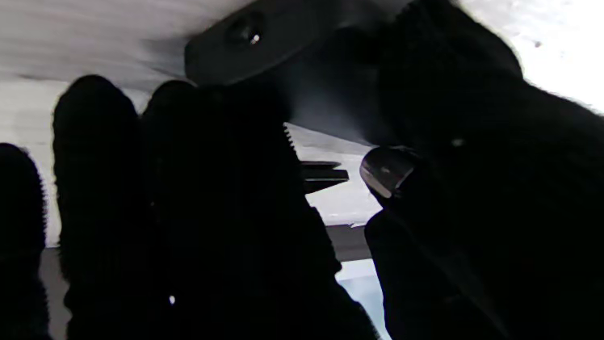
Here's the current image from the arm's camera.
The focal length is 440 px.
[request] Distance of the spot at (406, 36) from the lens (millimetres)?
[reply] 79 mm
[request] At what distance from the camera does the spot at (526, 40) appear (millimetres)?
[reply] 120 mm
[request] What is the depth value of the spot at (335, 165) (millimetres)?
[reply] 231 mm
